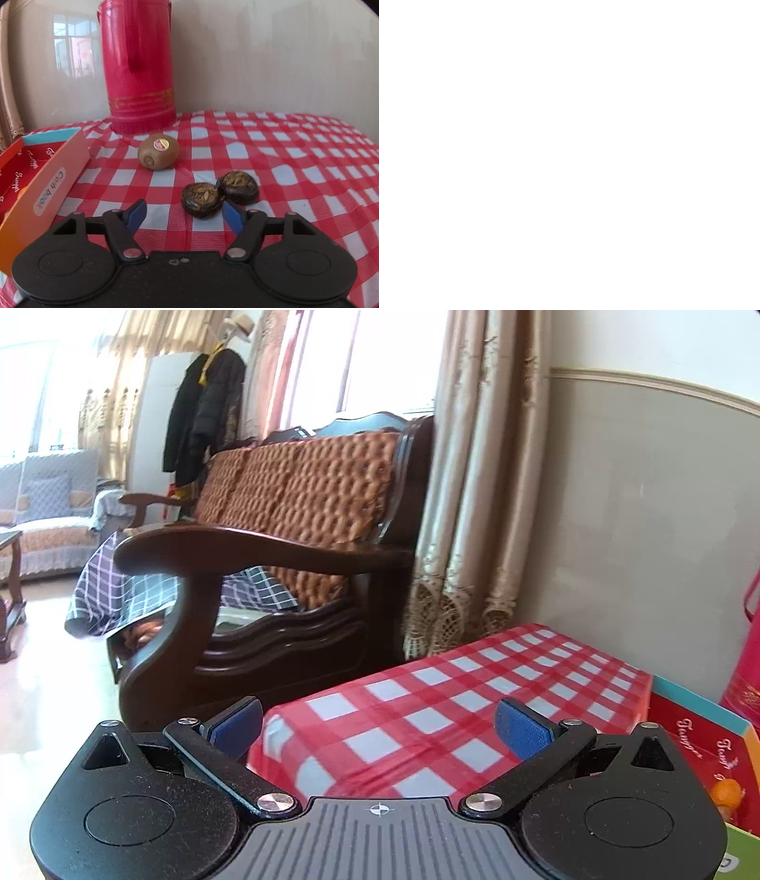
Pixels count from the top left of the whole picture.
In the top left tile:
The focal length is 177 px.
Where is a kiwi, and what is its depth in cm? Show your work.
Pixel: (159, 152)
Edges: (139, 145), (177, 159)
Span in pixels = √((177 - 139)² + (159 - 145)²) = 40 px
Physical span ≈ 5.3 cm
Depth = focal length · physical span / span in pixels = 177 · 5.3 / 40 = 23.5 cm
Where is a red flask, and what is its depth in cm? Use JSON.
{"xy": [140, 71], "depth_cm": 27.3}
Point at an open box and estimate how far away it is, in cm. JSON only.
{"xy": [45, 180], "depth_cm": 14.8}
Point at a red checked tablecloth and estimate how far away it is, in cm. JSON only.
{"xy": [308, 166], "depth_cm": 22.3}
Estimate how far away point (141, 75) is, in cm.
27.9
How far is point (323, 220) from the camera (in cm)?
14.2
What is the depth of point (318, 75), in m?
0.37
